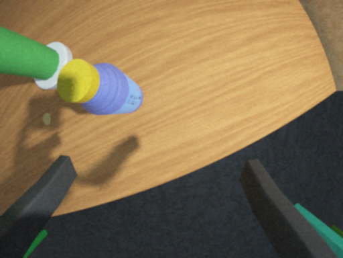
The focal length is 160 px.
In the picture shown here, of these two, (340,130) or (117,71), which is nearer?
(117,71)

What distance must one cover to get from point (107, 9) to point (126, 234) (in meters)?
1.389

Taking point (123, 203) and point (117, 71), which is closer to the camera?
point (117, 71)

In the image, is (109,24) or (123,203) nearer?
(109,24)

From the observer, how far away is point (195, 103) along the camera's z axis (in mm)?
242

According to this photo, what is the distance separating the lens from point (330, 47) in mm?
226

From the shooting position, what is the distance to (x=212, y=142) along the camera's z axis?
250 millimetres

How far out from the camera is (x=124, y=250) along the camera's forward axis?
3.583 feet

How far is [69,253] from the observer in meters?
1.109

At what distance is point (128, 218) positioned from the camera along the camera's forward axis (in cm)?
104.8

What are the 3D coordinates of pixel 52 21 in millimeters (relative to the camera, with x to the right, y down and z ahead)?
(-252, -227, 216)

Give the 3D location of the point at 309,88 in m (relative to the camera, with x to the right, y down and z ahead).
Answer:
(0.295, -0.085, 0.242)

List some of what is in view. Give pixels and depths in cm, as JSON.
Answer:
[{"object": "bottle", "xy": [109, 92], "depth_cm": 11.8}, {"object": "coin", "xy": [47, 119], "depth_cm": 23.8}]

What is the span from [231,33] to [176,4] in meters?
0.110

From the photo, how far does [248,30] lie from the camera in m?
0.228

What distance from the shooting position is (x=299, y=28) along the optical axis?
226 mm

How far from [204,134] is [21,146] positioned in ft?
1.281

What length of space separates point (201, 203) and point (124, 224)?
61.3 cm
